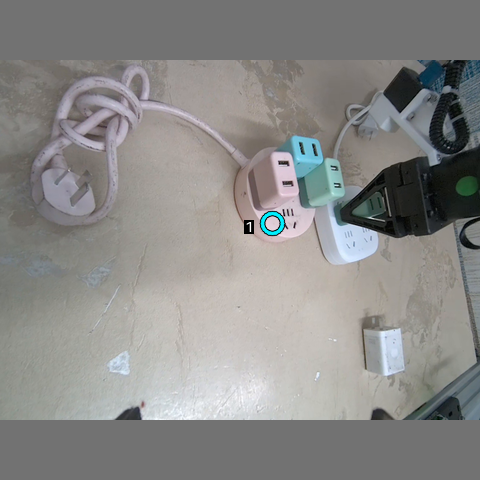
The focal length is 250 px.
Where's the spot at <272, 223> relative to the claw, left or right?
Right.
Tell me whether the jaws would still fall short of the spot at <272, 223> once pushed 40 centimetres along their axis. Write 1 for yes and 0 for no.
0
